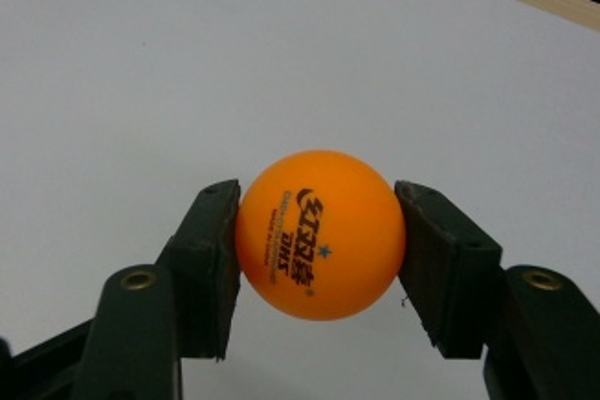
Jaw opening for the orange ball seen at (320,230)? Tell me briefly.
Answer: Around 3.2 cm across.
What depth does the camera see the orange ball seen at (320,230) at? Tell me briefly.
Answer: Close to 7.0 cm.
